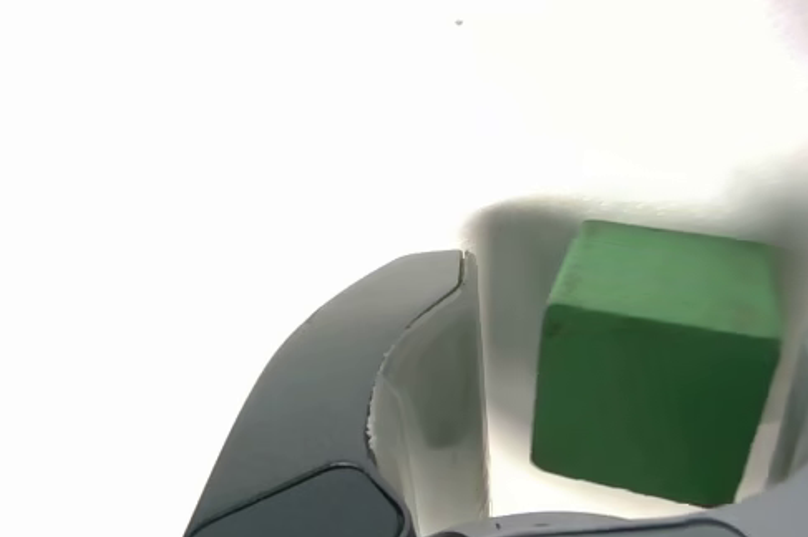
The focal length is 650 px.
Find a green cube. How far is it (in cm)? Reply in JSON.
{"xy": [659, 358], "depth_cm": 10.8}
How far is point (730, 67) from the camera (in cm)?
11.9
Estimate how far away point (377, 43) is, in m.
0.137
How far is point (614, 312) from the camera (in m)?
0.108
